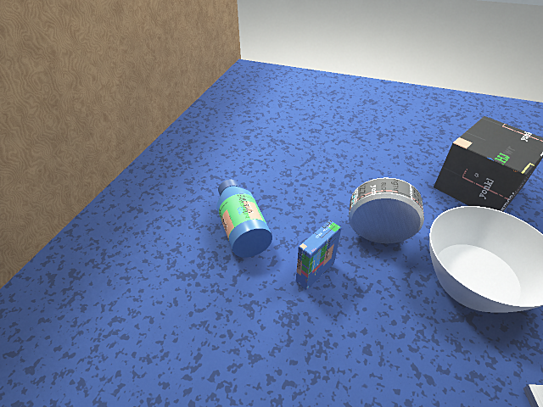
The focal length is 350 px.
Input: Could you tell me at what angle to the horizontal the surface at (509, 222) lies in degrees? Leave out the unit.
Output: 74
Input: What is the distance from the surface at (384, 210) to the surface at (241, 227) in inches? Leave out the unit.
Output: 6.5
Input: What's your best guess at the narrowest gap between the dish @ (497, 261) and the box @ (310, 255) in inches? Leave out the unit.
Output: 3.8
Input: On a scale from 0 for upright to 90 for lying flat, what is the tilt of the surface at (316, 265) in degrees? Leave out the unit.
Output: 0
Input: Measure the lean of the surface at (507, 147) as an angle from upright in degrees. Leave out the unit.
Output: 90
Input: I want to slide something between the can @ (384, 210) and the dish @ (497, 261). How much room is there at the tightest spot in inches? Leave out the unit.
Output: 0.4
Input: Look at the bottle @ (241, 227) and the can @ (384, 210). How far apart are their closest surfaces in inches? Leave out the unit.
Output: 3.8
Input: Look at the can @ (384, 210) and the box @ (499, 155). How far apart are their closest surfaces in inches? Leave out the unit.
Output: 3.9
